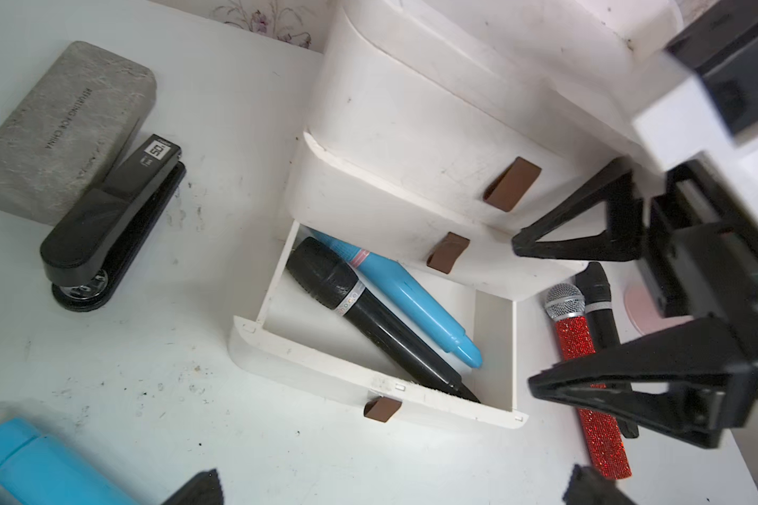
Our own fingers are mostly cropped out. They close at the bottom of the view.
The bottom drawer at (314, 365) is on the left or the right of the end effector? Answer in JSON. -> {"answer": "left"}
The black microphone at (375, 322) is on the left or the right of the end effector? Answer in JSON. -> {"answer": "left"}
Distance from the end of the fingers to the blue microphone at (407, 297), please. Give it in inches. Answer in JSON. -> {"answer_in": 10.6}
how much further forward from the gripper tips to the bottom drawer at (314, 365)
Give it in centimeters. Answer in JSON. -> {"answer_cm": 14.7}
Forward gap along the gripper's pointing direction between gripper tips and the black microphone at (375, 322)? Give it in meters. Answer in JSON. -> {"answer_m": 0.222}
